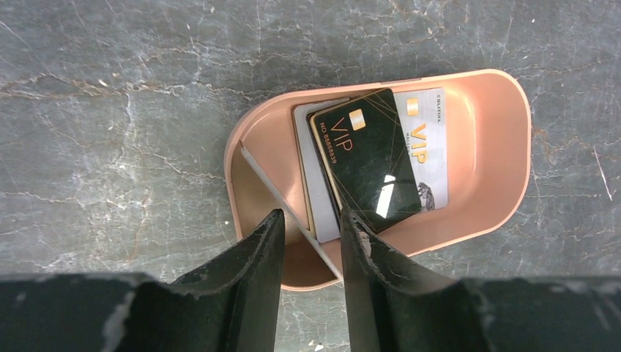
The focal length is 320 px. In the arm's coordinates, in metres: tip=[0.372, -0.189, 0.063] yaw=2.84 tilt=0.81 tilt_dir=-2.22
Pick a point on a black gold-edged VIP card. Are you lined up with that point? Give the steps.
Black gold-edged VIP card: pixel (357, 130)
Spot straight below the gripper: (286, 198)
Error right in the image: about 0.041 m
Error up in the image: about 0.041 m
Image right, in the arm's axes = (cos(yaw), sin(yaw)) = (cos(2.84), sin(2.84)) = (-0.955, 0.297)
Image up, in the arm's axes = (-sin(yaw), cos(yaw)) = (-0.297, -0.955)
Move = error right * image right + error up * image up = 0.041 * (-0.955, 0.297) + 0.041 * (-0.297, -0.955) = (-0.051, -0.027) m
Goal = tip + move = (0.372, -0.189) + (-0.051, -0.027) = (0.321, -0.216) m
Length of the move = sqrt((-0.051)^2 + (-0.027)^2) = 0.058 m
Lined up (within 0.02 m)? 0.058 >= 0.02, so no
